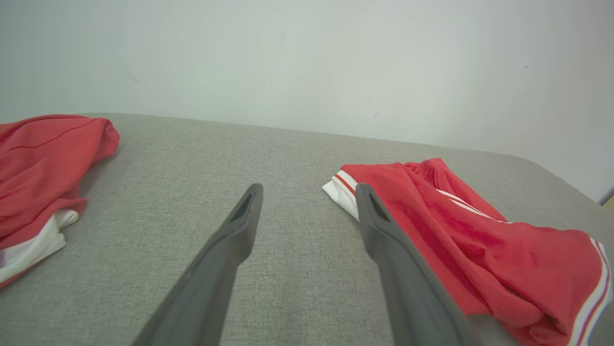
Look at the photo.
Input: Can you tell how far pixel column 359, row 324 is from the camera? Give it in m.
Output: Approximately 0.160 meters.
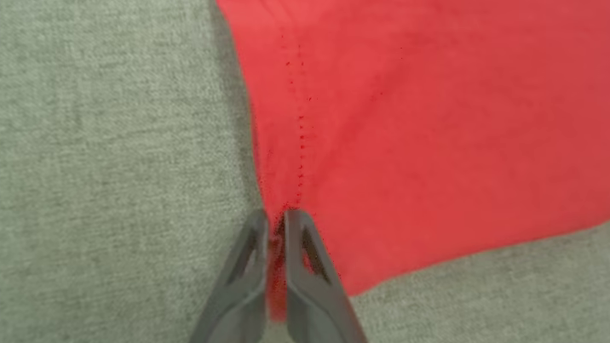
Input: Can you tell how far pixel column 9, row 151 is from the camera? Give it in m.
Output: Approximately 0.089 meters.
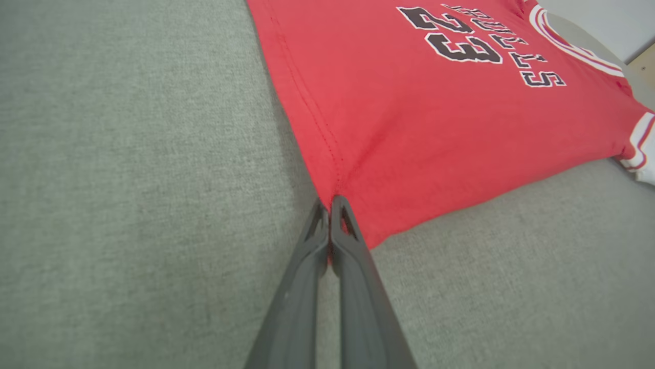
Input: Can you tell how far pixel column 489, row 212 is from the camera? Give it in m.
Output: Approximately 0.138 meters.
